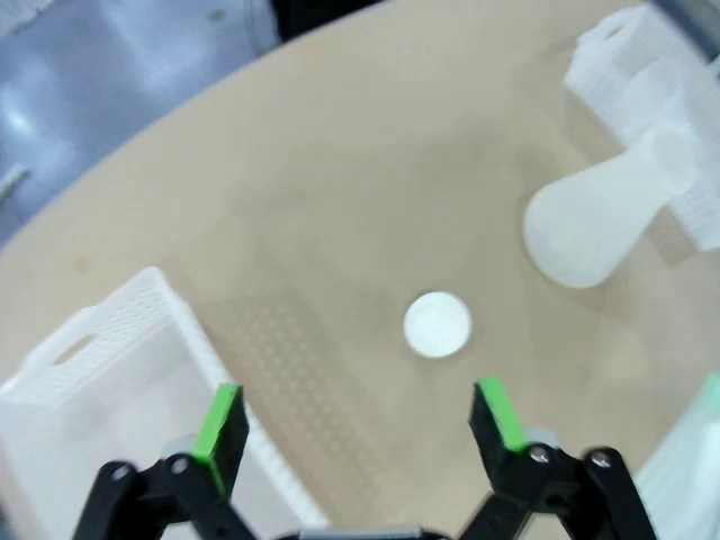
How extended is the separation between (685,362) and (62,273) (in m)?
0.662

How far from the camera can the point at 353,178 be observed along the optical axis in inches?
14.54

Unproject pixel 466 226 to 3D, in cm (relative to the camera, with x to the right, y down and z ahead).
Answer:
(9.8, -4.6, 36.0)

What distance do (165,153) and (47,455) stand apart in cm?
31.9

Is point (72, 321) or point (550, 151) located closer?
point (72, 321)

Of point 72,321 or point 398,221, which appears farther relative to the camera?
point 398,221

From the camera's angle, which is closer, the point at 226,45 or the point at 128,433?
the point at 128,433

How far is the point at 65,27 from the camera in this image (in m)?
1.571

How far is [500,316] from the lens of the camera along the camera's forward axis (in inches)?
13.37

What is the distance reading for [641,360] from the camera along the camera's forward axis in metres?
0.332

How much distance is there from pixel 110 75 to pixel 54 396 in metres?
1.786

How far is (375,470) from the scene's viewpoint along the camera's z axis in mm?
306

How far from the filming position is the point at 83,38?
154.1 cm

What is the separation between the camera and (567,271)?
1.144 feet

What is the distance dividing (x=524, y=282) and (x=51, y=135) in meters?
1.975

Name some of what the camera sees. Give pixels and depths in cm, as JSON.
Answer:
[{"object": "frosted white conical flask", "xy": [596, 224], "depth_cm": 27.1}, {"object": "white slotted basket", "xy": [101, 336], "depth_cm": 28.3}, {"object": "small white round cap", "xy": [438, 325], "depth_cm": 32.9}]

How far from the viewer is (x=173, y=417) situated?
0.310 metres

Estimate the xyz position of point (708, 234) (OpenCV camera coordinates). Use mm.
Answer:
(397, -49, 337)
